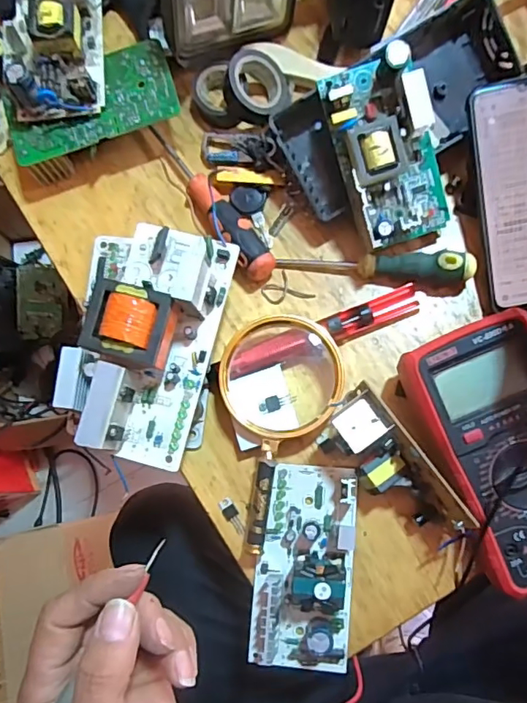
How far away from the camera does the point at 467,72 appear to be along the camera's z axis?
1.420 feet

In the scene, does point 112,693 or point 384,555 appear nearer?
point 112,693

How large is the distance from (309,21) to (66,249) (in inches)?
11.05

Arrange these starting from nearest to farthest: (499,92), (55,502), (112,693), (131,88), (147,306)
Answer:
1. (112,693)
2. (147,306)
3. (499,92)
4. (131,88)
5. (55,502)

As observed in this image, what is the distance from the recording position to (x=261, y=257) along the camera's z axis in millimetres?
413

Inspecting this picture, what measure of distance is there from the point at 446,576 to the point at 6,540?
52.0 centimetres

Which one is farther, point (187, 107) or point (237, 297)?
point (187, 107)

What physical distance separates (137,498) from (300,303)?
0.27 m

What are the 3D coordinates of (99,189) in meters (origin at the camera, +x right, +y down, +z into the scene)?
(-0.139, -0.134, 0.470)

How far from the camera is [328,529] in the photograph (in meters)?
0.37

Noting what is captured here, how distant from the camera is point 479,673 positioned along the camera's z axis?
18.50 inches

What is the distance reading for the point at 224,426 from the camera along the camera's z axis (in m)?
0.41

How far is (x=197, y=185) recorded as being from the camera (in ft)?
1.48

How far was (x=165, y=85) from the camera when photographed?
0.45 meters

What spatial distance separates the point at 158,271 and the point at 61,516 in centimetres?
74.3

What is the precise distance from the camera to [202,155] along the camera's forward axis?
1.518ft

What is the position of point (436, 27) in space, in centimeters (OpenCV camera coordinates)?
(13.0, -23.7, 42.3)

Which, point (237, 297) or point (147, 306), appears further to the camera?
point (237, 297)

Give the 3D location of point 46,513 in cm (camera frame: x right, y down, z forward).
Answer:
(-40.8, 30.6, 95.5)

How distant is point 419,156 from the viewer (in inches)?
16.02

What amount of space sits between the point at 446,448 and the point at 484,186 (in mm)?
197

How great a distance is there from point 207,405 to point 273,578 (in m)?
0.14

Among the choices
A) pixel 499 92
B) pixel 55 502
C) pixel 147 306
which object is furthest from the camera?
pixel 55 502
